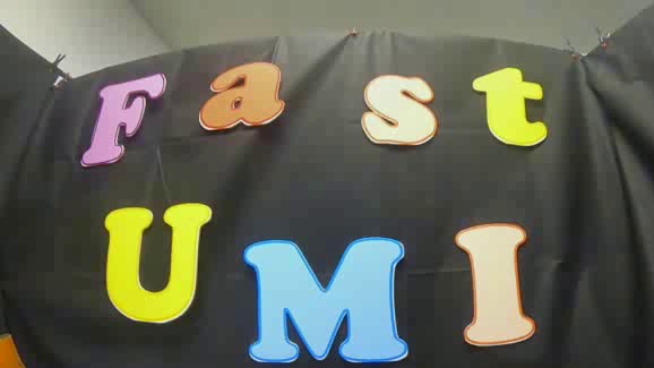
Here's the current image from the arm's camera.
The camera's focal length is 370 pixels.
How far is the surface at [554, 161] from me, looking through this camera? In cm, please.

The surface at [554, 161] sits about 79.1 cm away.

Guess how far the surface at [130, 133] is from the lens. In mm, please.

The camera is 936 mm from the surface at [130, 133].

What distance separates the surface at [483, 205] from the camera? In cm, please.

77.3 cm from the camera.

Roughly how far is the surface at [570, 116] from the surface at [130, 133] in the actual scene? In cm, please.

Close to 123.6 cm.

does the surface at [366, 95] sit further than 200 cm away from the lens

No.

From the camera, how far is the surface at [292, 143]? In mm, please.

Somewhere near 874 mm.

